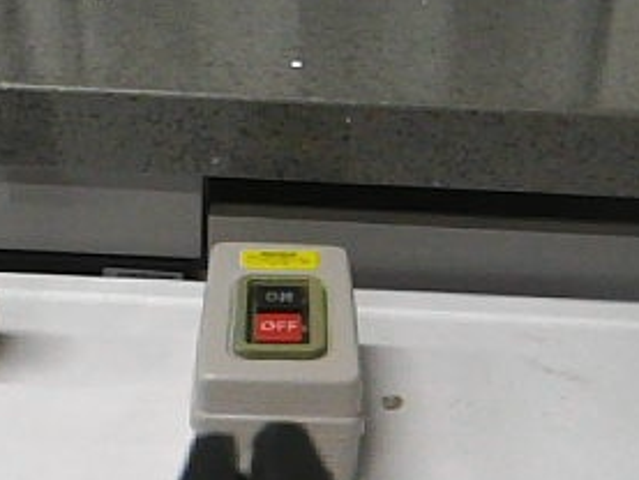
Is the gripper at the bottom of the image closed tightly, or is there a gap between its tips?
There is a gap between the tips of the gripper.
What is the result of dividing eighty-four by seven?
Eighty-four divided by seven is twelve.
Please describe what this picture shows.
A grey switch box with a black ON button and a red OFF button stands on a white surface in front of a speckled grey slab, with two dark gripper tips at the bottom edge.
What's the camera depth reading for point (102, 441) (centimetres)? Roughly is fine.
~42 cm.
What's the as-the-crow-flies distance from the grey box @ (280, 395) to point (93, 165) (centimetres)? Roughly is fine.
~17 cm.
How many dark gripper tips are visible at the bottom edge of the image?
Two gripper tips.
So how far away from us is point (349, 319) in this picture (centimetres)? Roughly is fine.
~42 cm.
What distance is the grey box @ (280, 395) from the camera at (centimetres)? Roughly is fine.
~39 cm.
